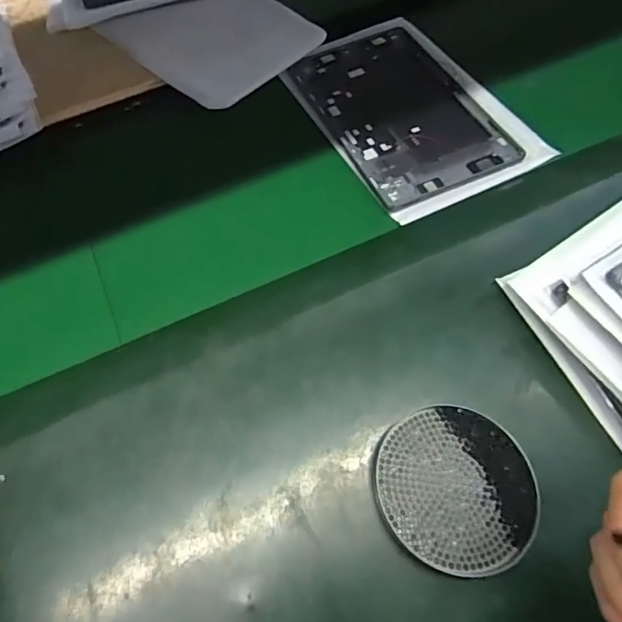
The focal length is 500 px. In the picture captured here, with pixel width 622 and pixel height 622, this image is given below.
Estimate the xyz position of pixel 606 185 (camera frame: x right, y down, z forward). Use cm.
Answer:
(28.2, -12.4, 51.1)

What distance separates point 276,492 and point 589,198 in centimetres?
39.6

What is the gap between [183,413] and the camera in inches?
16.93

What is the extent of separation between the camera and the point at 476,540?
39.9 cm

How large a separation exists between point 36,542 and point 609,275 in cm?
48.6

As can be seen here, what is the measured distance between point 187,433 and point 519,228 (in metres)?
0.358

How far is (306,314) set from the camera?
1.534 ft

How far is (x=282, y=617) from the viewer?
1.241 ft

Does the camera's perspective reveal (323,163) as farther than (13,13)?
No

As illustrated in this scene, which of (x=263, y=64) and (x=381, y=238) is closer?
(x=381, y=238)

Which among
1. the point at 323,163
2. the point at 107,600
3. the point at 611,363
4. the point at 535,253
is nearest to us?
the point at 107,600

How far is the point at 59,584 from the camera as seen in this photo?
0.375m

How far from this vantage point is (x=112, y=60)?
60.7cm

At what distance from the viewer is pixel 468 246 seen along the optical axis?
0.498 metres

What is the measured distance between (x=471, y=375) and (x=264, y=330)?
0.591 feet

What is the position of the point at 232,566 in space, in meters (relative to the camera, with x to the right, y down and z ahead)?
(-0.060, 0.184, 0.388)

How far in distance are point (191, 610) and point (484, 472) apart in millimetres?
237

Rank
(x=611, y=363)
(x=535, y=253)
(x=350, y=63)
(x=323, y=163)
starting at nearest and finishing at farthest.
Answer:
(x=611, y=363) < (x=535, y=253) < (x=323, y=163) < (x=350, y=63)

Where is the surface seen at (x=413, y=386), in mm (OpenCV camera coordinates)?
(84, 61, 449)

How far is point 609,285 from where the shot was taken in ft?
1.373

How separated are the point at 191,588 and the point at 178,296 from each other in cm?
27.2

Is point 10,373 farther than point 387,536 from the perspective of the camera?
Yes

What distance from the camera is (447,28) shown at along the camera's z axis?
2.491 ft
